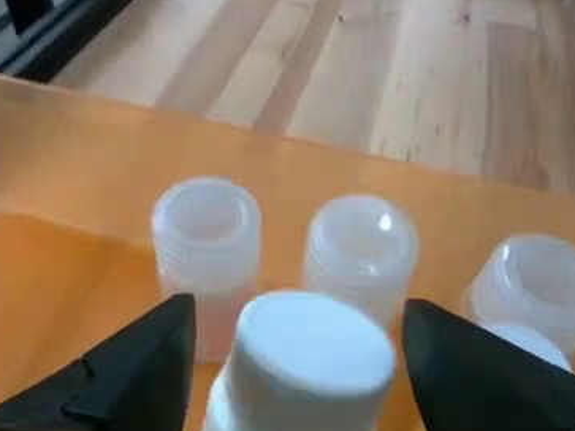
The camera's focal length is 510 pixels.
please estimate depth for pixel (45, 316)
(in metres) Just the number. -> 0.193
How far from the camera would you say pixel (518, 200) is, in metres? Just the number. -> 0.159
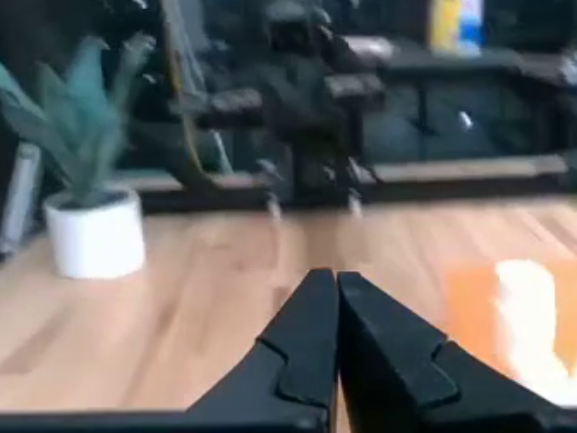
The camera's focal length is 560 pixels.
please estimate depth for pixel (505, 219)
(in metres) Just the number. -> 0.683
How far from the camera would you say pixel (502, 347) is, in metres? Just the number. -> 0.429
